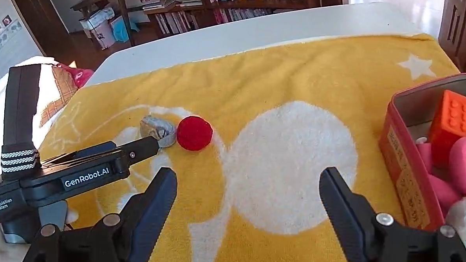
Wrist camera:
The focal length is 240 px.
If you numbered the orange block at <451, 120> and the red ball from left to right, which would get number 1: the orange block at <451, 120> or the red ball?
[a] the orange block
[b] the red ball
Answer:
[b] the red ball
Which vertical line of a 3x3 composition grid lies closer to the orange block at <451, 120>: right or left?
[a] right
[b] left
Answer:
[a] right
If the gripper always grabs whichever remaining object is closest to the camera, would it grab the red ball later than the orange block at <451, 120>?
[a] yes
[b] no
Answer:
[a] yes
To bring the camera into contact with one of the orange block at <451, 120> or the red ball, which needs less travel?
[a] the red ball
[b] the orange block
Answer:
[b] the orange block
